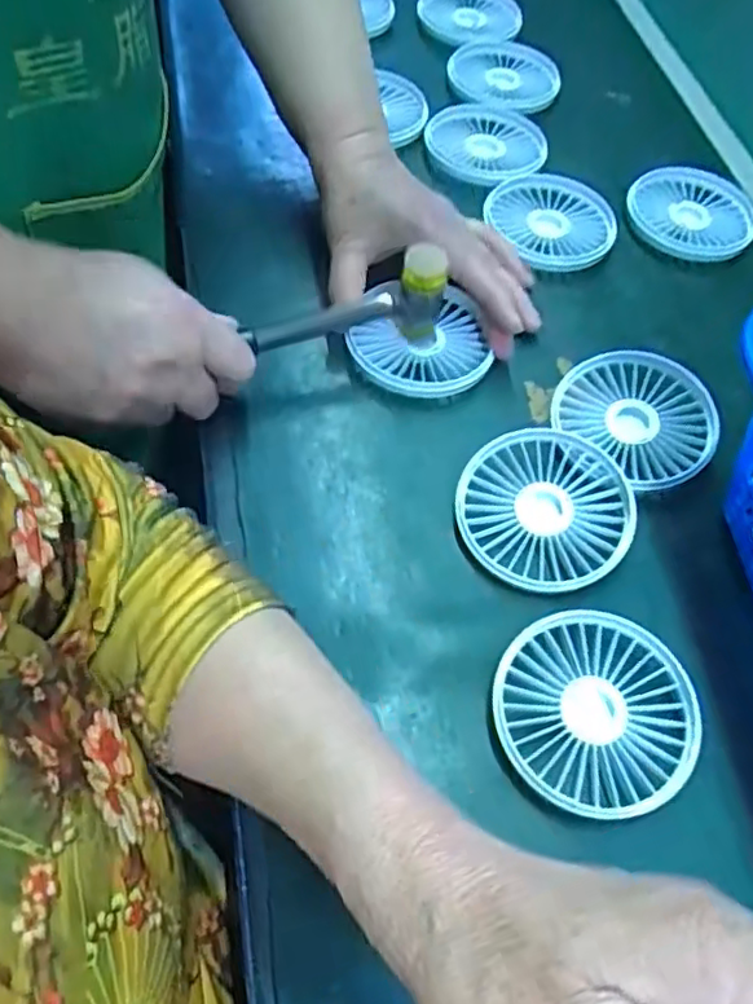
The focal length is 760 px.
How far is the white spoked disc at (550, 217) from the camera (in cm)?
52.8
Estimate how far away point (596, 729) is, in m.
0.334
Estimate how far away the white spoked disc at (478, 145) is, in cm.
57.3
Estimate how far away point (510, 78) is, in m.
0.628
